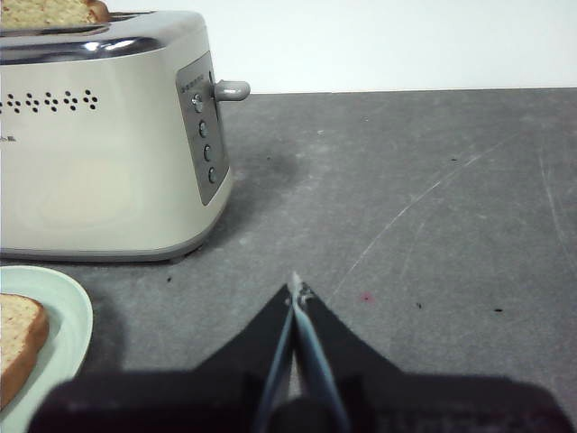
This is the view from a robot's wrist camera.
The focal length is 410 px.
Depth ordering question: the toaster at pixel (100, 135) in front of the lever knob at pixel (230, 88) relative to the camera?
Yes
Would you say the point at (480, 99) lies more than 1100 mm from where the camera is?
No
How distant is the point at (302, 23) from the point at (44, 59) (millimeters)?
Approx. 524 mm
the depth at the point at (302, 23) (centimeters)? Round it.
Approx. 69 cm
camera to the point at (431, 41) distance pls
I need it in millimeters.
Approx. 677 mm
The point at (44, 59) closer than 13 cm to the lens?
No
